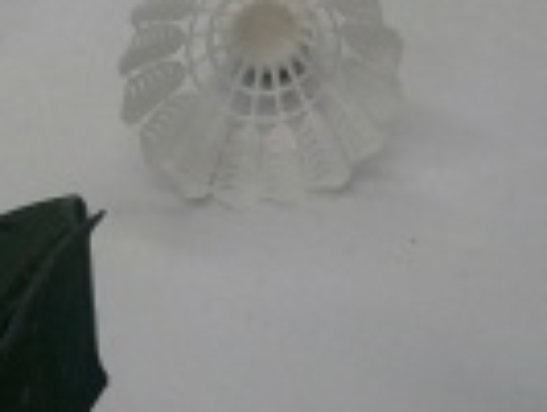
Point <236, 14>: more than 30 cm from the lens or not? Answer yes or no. No
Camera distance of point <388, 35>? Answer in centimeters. Approximately 20.3 cm
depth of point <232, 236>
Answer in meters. Approximately 0.208 m
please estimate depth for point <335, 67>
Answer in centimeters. Approximately 21.2 cm
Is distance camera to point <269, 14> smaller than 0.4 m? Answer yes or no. Yes
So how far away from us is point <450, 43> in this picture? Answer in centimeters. Approximately 26.5 cm
